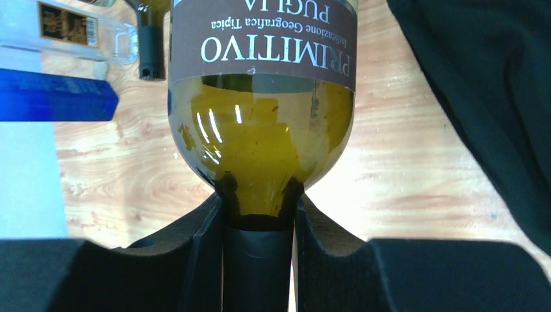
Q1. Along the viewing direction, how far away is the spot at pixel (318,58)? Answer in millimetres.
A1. Approx. 98 mm

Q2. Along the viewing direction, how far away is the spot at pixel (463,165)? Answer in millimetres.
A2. Approx. 233 mm

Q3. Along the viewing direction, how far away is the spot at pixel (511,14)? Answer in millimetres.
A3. Approx. 186 mm

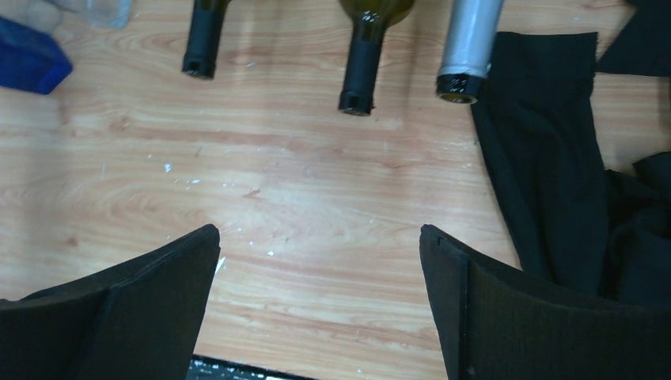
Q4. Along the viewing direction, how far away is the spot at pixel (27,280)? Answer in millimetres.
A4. Approx. 459 mm

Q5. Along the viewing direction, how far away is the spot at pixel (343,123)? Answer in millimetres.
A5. Approx. 374 mm

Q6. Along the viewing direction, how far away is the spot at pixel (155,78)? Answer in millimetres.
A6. Approx. 415 mm

